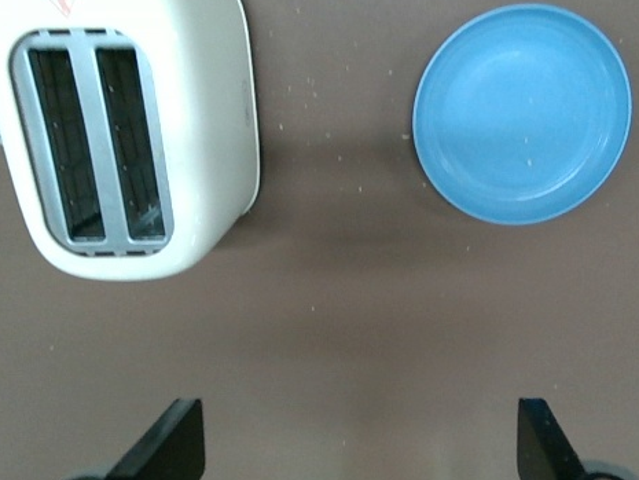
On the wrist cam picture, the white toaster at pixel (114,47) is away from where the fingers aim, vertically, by 0.147 metres up.
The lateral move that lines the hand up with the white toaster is 0.164 metres to the left.
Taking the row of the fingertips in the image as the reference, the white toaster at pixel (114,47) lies above it.
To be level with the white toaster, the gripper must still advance 0.176 metres.
